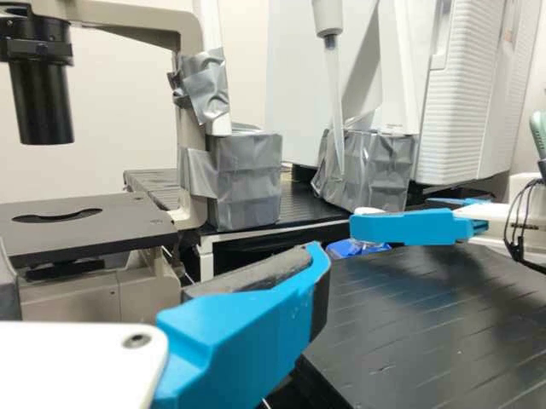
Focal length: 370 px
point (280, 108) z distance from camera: 74 cm
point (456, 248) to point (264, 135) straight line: 24 cm
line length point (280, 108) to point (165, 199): 30 cm
